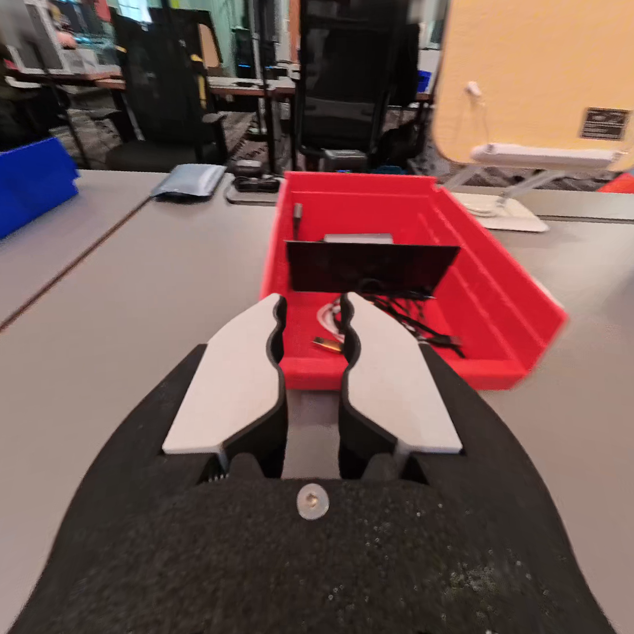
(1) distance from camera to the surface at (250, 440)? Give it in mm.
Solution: 66 mm.
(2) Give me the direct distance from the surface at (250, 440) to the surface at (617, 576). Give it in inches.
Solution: 10.4 in.
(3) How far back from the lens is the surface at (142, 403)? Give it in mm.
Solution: 72 mm.
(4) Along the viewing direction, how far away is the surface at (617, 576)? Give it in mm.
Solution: 167 mm.
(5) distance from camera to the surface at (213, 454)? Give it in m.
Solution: 0.061 m.
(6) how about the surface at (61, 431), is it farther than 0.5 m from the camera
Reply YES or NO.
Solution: NO.
